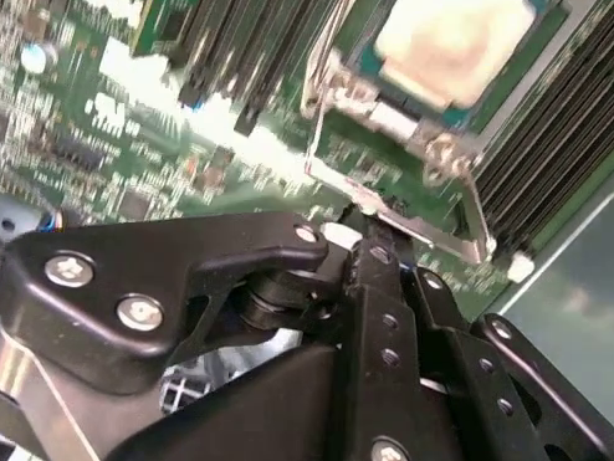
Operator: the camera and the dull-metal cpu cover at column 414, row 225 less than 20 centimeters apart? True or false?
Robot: True.
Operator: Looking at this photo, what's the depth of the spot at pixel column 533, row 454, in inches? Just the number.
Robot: 2.9
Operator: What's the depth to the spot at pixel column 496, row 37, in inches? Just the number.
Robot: 6.5
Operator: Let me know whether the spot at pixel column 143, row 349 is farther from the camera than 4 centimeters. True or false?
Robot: True.
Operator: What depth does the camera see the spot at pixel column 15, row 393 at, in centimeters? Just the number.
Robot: 7.3
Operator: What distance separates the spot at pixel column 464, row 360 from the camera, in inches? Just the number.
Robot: 3.5
